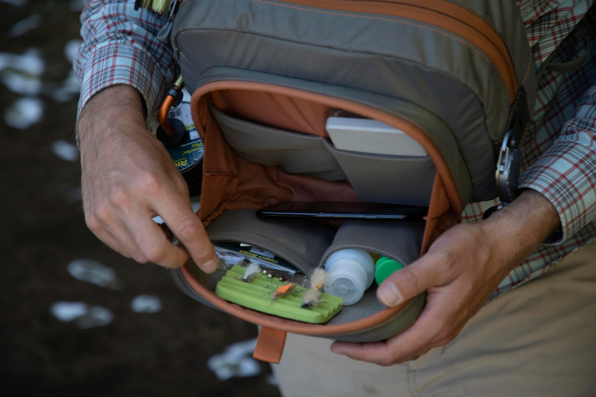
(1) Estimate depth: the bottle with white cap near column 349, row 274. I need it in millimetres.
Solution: 530
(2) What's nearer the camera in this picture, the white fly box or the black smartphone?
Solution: white fly box
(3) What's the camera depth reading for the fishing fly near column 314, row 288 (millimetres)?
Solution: 543
